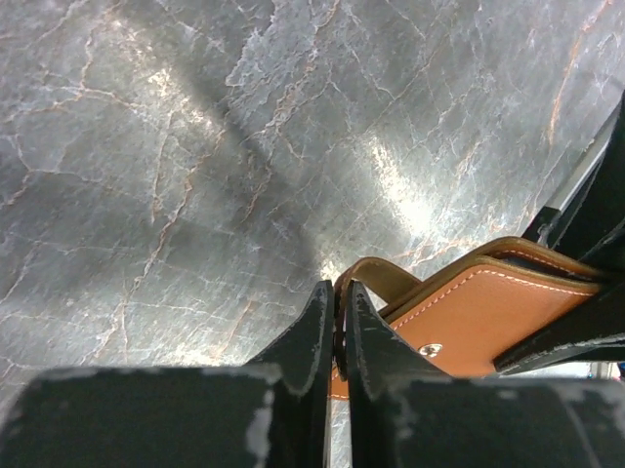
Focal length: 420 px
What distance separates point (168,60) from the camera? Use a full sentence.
The z-distance from the camera to point (168,60) is 12.7 cm.
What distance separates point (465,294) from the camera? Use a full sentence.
The z-distance from the camera to point (465,294) is 12.2 cm.
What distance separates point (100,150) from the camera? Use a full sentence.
The z-distance from the camera to point (100,150) is 12.5 cm.
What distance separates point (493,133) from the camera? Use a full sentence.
The z-distance from the camera to point (493,133) is 24.9 cm.
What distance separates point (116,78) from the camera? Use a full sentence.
The z-distance from the camera to point (116,78) is 12.0 cm.
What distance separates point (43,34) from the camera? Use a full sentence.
The z-distance from the camera to point (43,34) is 10.8 cm.
